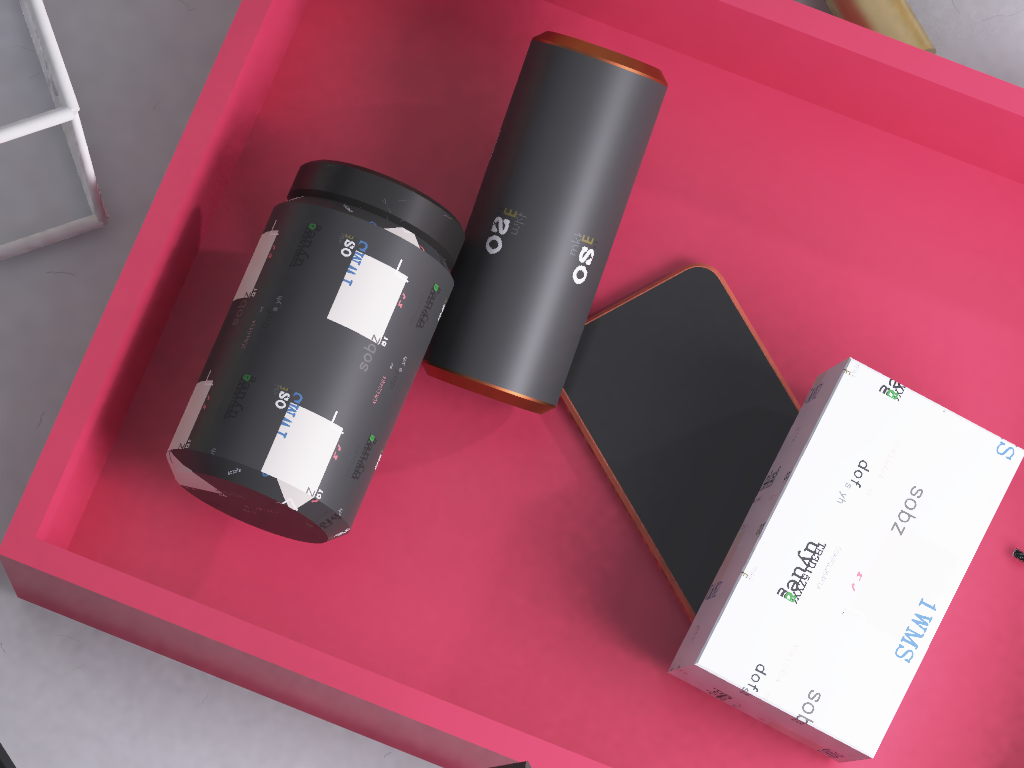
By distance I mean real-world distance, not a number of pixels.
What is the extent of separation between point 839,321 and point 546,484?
127 mm

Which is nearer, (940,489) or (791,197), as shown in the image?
(940,489)

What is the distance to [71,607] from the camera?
5.402ft

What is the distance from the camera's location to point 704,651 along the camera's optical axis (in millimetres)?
1588

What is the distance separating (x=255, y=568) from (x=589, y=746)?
0.461 ft

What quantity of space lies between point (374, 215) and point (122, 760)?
22.3 cm

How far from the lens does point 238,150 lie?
170.6cm

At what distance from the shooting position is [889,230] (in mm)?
1708

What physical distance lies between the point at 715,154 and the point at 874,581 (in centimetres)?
20.2

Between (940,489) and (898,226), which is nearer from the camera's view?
(940,489)

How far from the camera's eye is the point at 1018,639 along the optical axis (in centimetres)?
166.8

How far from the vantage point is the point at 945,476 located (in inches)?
63.23

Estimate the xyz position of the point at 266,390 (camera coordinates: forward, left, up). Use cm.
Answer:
(159.6, 8.7, -0.2)

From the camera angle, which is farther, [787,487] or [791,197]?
[791,197]

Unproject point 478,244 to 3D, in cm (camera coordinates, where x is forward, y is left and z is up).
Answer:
(164.7, 1.2, 5.1)

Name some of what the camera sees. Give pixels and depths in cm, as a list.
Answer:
- box [847,562]: 159.8 cm

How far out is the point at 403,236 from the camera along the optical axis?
5.300 feet

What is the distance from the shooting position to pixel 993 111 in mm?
1652
